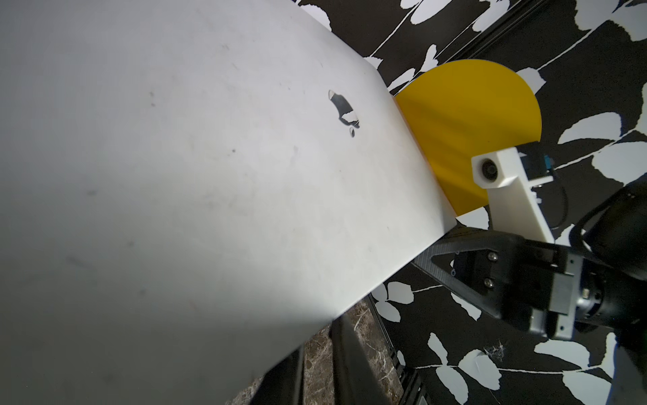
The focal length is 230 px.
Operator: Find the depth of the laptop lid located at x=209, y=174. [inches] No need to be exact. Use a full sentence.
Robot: The z-distance from the camera to the laptop lid located at x=209, y=174 is 3 inches.
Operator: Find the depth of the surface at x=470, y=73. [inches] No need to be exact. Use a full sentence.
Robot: The z-distance from the camera to the surface at x=470, y=73 is 12 inches.
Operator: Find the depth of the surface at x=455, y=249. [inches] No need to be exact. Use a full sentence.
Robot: The z-distance from the camera to the surface at x=455, y=249 is 7 inches.
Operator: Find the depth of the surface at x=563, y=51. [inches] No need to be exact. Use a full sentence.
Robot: The z-distance from the camera to the surface at x=563, y=51 is 19 inches.
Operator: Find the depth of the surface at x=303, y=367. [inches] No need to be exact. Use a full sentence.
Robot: The z-distance from the camera to the surface at x=303, y=367 is 3 inches.
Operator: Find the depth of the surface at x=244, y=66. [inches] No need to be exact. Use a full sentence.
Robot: The z-distance from the camera to the surface at x=244, y=66 is 4 inches.
